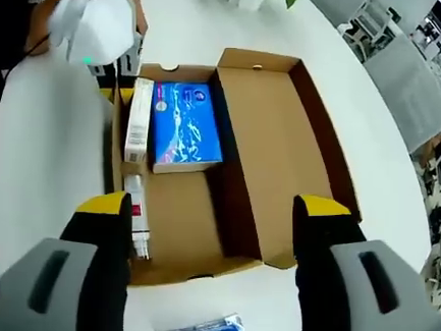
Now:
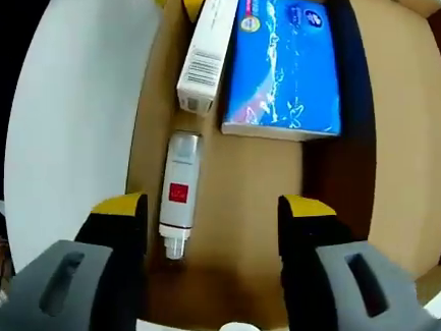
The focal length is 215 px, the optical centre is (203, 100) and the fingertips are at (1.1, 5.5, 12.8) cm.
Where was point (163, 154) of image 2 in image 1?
[121, 188]
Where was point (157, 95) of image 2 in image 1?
[113, 154]
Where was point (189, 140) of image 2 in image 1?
[135, 178]
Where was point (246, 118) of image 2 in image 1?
[166, 160]
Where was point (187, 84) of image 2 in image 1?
[130, 145]
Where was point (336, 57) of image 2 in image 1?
[215, 117]
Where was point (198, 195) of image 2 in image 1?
[147, 210]
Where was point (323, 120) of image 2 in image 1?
[210, 154]
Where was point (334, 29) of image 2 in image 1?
[213, 99]
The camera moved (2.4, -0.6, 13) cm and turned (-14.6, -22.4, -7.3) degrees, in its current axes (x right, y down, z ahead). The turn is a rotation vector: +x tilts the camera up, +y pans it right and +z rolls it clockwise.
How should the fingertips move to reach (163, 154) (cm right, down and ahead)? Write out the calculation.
Match in image 1: (121, 188)
Lens distortion: too large to triangulate
Depth by eye ≈ 17.0 cm
Right of the camera ≈ -3.3 cm
Down from the camera ≈ 4.4 cm
Offset = (right, down, depth) − fingertips = (-3.3, 4.4, 17.0) − (1.1, 5.5, 12.8) = (-4.4, -1.1, 4.2) cm
If I closed now, would that point be between the fingertips? no
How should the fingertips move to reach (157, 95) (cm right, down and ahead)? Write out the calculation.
Match in image 1: (113, 154)
Lens distortion: too large to triangulate
Depth by eye ≈ 14.7 cm
Right of the camera = (x − centre x) × depth / focal length = (157 − 203) × 14.7 / 215 = -3.1 cm
Down from the camera = (y − centre y) × depth / focal length = (95 − 100) × 14.7 / 215 = -0.3 cm
Offset = (right, down, depth) − fingertips = (-3.1, -0.3, 14.7) − (1.1, 5.5, 12.8) = (-4.2, -5.8, 1.9) cm
If I closed now, would that point be between the fingertips? no
